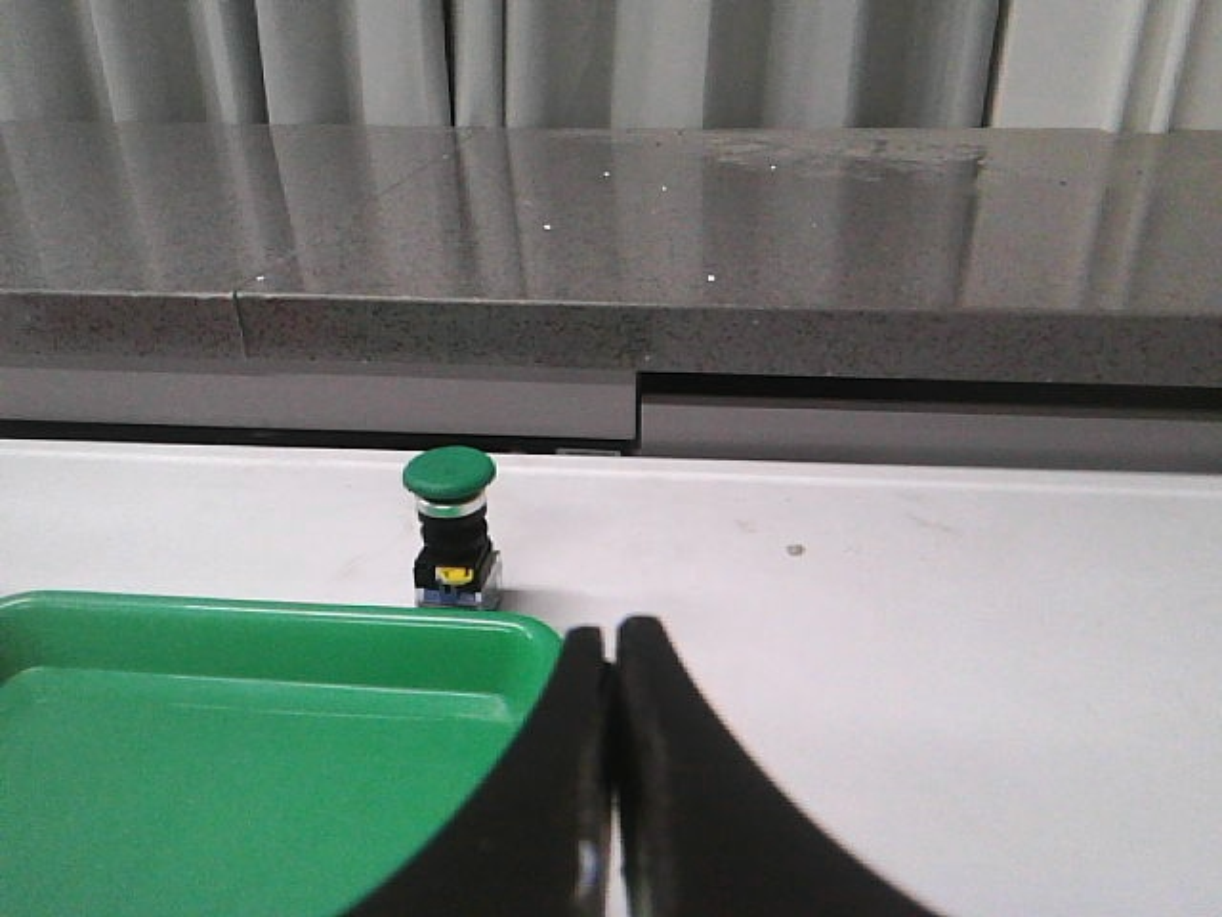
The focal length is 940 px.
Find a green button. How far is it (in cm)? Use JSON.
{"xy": [451, 472], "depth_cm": 38.7}
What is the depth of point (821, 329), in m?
0.503
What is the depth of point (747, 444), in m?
0.558
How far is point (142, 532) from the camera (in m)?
0.494
